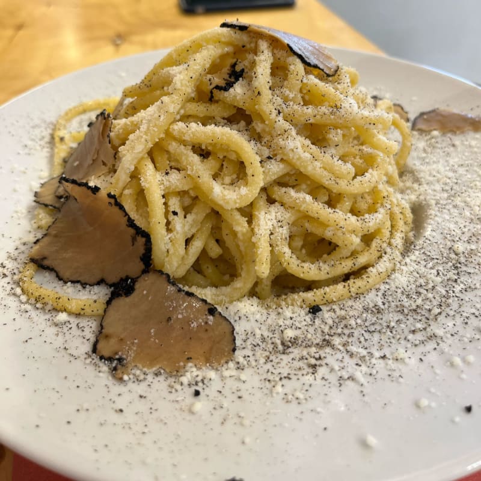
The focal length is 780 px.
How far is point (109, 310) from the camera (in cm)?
23.9
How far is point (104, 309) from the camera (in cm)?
24.0
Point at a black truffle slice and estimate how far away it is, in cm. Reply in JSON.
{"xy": [162, 328], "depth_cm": 23.5}
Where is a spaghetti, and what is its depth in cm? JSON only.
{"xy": [258, 172], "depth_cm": 25.6}
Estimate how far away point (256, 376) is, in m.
0.22
